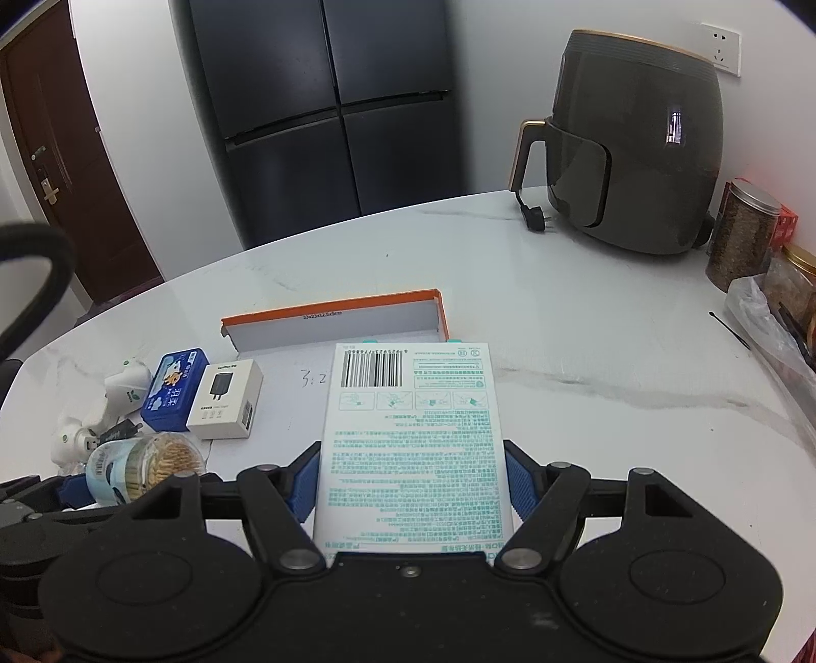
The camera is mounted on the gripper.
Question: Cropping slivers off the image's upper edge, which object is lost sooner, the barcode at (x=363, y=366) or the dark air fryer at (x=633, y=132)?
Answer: The dark air fryer.

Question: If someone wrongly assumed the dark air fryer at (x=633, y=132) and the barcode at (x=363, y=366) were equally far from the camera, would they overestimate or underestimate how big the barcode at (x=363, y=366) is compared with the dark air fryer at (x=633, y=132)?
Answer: Overestimate.

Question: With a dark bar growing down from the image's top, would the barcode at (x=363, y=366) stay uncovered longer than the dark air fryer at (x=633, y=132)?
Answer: Yes.

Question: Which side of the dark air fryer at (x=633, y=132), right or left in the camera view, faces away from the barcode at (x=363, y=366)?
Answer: Right.

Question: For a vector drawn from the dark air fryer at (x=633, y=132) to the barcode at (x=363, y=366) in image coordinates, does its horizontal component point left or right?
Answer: Left.

